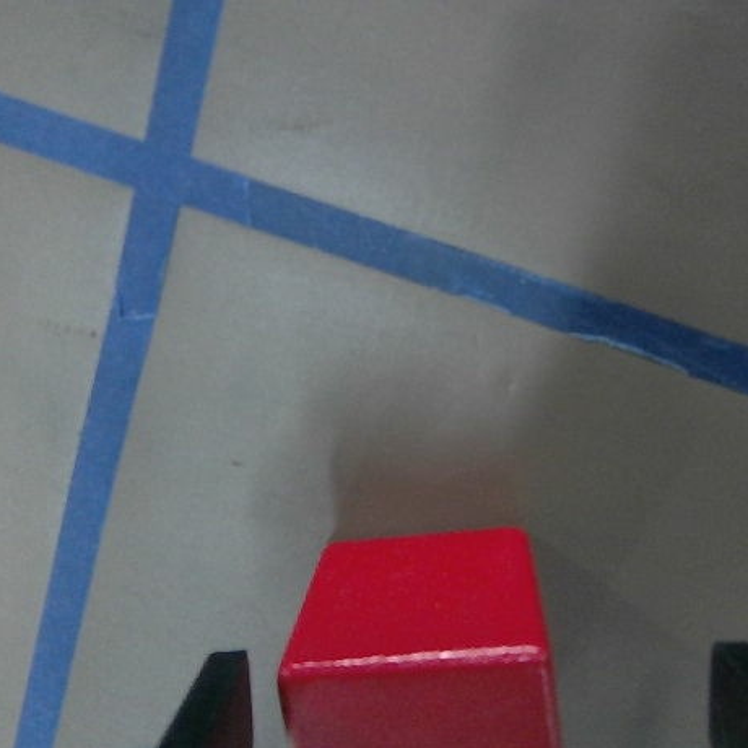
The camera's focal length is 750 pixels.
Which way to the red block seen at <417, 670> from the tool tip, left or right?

Left, I think.

